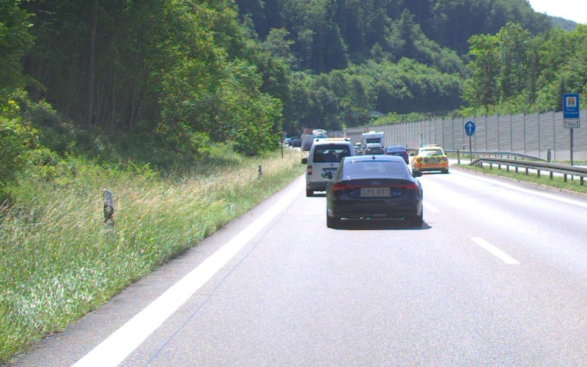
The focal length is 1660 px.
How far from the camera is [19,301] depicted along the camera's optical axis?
42.4 feet

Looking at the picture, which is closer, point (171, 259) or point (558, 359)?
point (558, 359)

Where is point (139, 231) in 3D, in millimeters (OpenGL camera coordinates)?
(-2076, -644, -22475)

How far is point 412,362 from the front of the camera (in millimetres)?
11836

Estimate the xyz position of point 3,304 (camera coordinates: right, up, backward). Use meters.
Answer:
(-2.14, -0.89, -12.33)

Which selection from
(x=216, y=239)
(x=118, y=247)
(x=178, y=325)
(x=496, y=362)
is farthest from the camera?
(x=216, y=239)

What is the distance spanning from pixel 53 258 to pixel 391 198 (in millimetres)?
14798

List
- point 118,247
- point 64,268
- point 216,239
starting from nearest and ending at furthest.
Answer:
1. point 64,268
2. point 118,247
3. point 216,239

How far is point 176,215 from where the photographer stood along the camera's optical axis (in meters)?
24.2

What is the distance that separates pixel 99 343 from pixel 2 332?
5.36 feet

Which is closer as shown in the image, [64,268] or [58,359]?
[58,359]

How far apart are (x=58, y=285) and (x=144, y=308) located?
1.07 meters

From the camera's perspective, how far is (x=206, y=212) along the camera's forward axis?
29.3 meters

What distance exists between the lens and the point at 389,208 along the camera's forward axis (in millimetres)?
31099

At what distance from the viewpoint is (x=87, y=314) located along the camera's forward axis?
588 inches

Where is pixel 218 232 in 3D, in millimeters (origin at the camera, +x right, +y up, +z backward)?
(-1317, -852, -29347)

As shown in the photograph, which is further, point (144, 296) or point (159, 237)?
point (159, 237)

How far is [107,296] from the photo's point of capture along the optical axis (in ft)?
53.7

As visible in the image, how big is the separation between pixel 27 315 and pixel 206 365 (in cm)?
178

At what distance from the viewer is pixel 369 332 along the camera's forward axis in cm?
1397

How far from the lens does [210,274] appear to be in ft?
66.8

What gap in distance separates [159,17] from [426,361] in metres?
69.0

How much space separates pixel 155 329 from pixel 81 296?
1727mm
